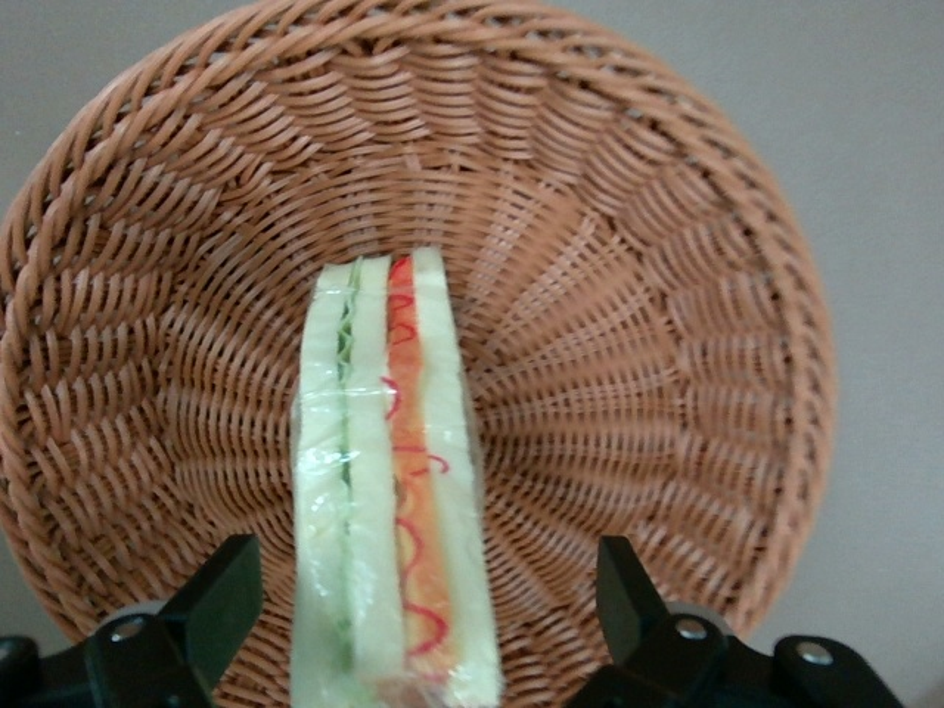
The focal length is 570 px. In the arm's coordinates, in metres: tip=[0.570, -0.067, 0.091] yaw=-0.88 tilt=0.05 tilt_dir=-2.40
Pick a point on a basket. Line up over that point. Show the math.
Basket: at (640, 316)
Going straight down, the gripper lands at: (433, 544)
Offset right in the image ≈ 0.079 m
Offset up in the image ≈ 0.054 m
Image right, in the arm's axes = (cos(yaw), sin(yaw)) = (cos(-0.88), sin(-0.88)) = (0.637, -0.771)
Image up, in the arm's axes = (-sin(yaw), cos(yaw)) = (0.771, 0.637)
Move = offset right × image right + offset up × image up = 0.079 × (0.637, -0.771) + 0.054 × (0.771, 0.637) = (0.092, -0.027) m
Target = tip + move = (0.570, -0.067) + (0.092, -0.027) = (0.662, -0.094) m
Distance to move = √(0.092² + (-0.027)²) = 0.096 m
Lined up before the move (within 0.02 m)? 0.096 ≥ 0.02, so no
